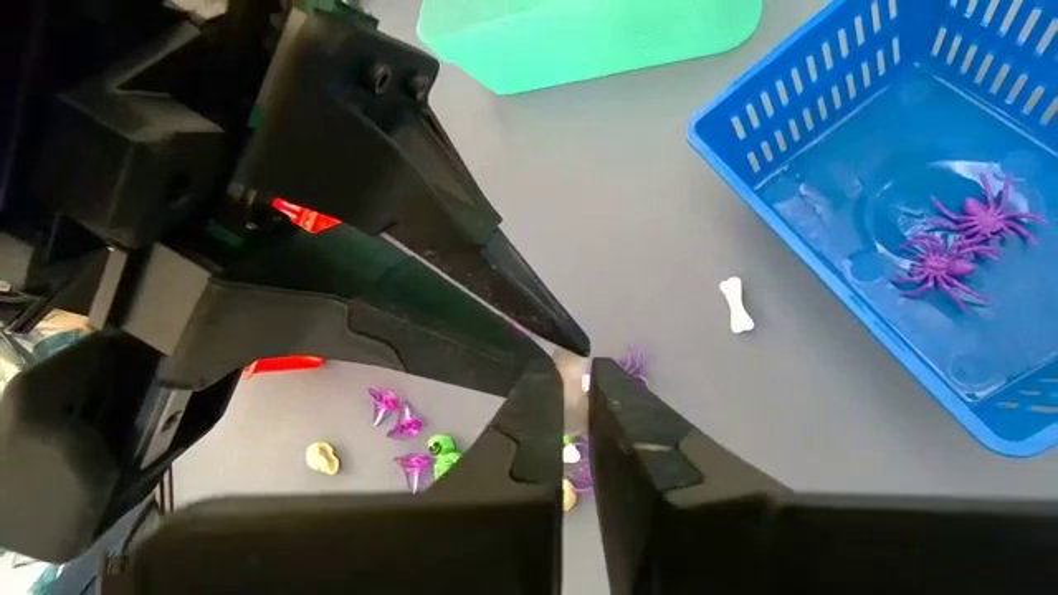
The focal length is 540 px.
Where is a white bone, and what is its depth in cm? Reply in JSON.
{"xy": [738, 304], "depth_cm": 23.8}
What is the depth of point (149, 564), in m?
0.036
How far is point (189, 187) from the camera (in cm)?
9.5
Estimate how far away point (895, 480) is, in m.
0.197
